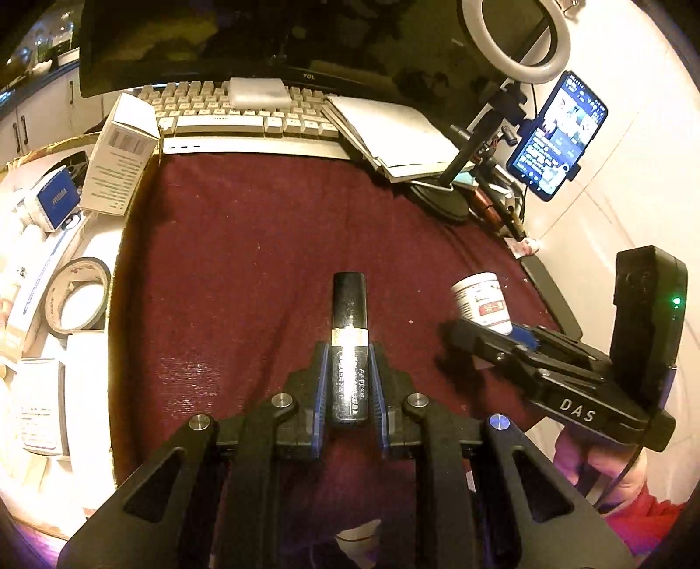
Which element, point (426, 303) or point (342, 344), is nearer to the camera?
point (342, 344)

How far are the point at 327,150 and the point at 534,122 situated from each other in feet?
0.853

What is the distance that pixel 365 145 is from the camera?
0.285 metres

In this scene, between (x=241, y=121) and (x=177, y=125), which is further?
(x=241, y=121)

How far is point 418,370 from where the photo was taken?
179 millimetres

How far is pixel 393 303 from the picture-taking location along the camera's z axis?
0.677ft

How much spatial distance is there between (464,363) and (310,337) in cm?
12.5

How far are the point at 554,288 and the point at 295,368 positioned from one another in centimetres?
39.9

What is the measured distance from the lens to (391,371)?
94 mm

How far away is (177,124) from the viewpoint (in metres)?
0.215

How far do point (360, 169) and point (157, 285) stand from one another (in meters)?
0.261

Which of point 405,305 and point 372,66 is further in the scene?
point 372,66

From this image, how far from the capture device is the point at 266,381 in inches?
5.50

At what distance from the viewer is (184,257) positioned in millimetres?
164

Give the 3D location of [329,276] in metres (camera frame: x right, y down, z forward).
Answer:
(-0.013, -0.007, 0.200)

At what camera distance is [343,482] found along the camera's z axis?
0.119 meters

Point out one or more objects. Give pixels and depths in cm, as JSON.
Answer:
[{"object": "black lipstick tube", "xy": [349, 346], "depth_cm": 11.2}]

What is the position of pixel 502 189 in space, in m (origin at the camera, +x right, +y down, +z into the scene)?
(0.260, -0.163, 0.378)
